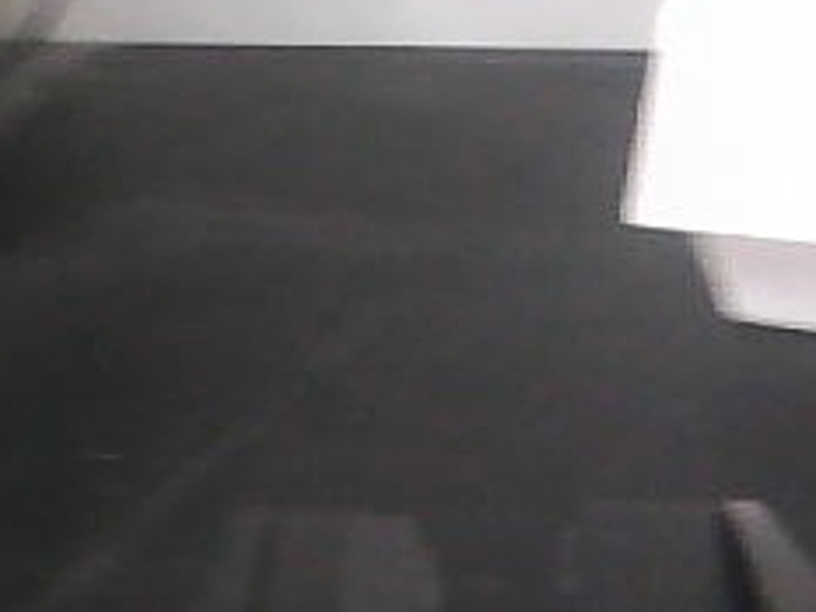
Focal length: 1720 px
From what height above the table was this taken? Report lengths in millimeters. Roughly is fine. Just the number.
309
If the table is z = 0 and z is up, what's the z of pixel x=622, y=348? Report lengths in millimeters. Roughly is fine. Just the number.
0
